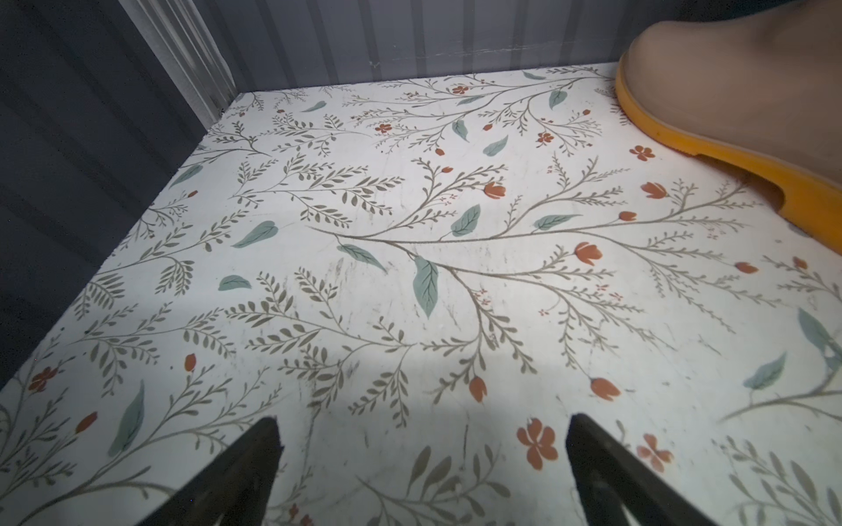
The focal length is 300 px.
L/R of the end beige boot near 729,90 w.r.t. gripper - Right.
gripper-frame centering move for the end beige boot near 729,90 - Right 7.9in and up 3.7in.
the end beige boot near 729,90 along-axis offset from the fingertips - 6.1in.
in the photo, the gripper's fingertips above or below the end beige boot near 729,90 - Below.
